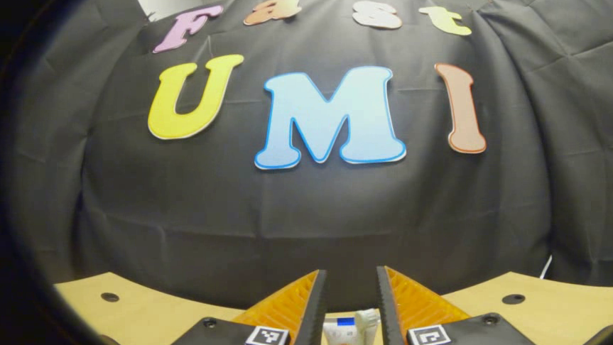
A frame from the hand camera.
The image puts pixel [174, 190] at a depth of 60.4 cm.
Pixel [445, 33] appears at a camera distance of 69.5 cm.
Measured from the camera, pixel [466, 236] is 53.2 cm away.
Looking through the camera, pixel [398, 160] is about 59.8 cm away.
